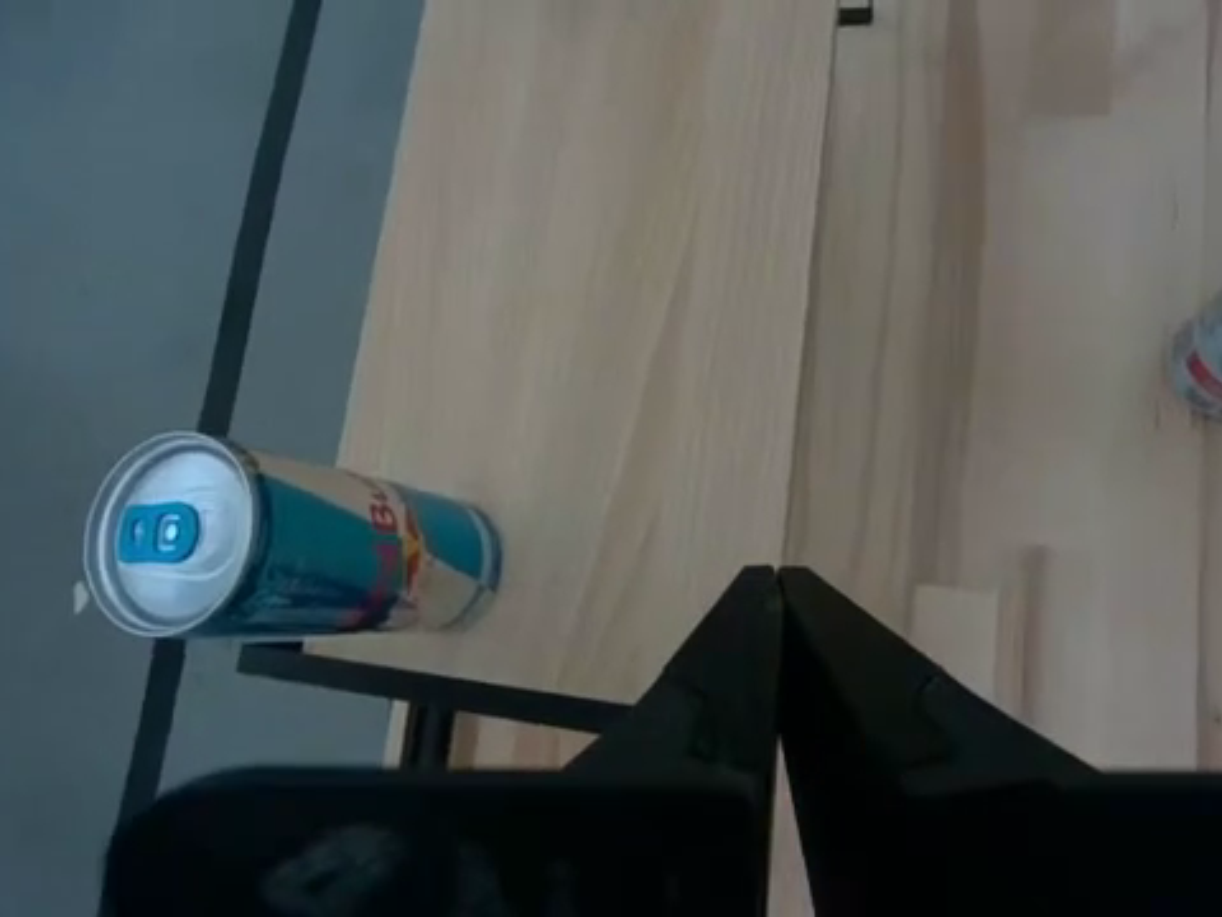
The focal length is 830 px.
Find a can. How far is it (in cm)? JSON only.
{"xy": [248, 543], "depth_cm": 20.0}
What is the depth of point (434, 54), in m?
0.380
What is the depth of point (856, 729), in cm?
6.7
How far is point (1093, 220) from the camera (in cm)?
44.6
